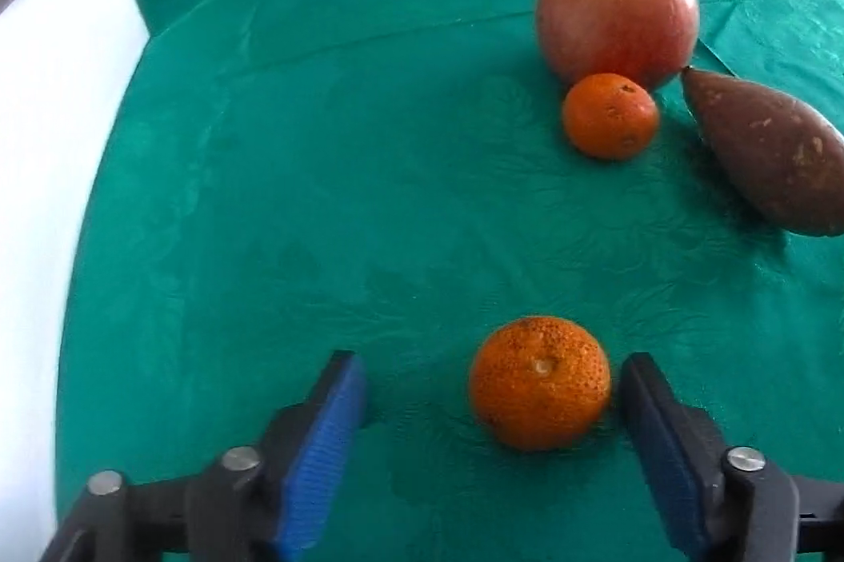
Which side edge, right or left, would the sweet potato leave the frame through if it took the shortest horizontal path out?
right
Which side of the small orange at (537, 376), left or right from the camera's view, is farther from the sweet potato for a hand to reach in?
left
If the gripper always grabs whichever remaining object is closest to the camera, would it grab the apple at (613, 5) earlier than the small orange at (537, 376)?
no
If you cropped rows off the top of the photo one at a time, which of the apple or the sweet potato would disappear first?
the apple
